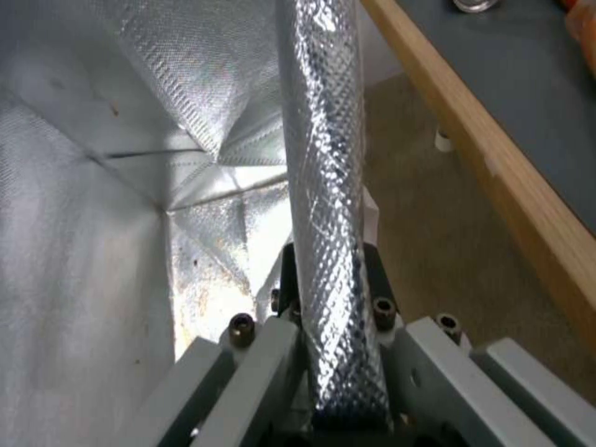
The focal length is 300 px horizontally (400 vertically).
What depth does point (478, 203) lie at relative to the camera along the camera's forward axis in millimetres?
1006

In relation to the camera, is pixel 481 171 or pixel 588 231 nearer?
pixel 588 231

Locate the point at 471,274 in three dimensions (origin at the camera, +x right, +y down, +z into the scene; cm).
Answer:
(52.6, 11.2, 90.7)

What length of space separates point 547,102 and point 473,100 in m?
0.050

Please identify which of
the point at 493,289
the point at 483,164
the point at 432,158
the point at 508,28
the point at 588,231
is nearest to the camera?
the point at 588,231

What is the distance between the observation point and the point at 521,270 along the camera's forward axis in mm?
882

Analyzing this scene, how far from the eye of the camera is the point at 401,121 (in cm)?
125.9

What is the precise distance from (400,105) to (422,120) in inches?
4.65

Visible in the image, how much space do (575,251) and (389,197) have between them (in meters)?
0.951

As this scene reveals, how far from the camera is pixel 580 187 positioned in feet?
0.611

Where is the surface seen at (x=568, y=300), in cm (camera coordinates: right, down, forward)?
(15.0, 3.1, 16.5)

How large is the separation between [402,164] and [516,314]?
1.742ft

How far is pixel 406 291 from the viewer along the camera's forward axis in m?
0.923

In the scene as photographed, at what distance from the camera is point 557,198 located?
0.187 meters

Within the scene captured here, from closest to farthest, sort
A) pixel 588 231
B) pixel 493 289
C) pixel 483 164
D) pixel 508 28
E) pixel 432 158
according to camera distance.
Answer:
pixel 588 231, pixel 483 164, pixel 508 28, pixel 493 289, pixel 432 158

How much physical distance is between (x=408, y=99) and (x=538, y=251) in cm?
124.9

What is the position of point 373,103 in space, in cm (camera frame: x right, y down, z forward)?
(33.4, -40.9, 133.6)

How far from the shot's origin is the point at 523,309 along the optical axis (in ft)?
2.725

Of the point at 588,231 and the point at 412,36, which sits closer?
the point at 588,231

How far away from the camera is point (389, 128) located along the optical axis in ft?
4.108

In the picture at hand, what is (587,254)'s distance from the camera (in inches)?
6.58

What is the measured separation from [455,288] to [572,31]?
76.7 centimetres

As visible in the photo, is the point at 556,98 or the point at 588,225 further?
the point at 556,98
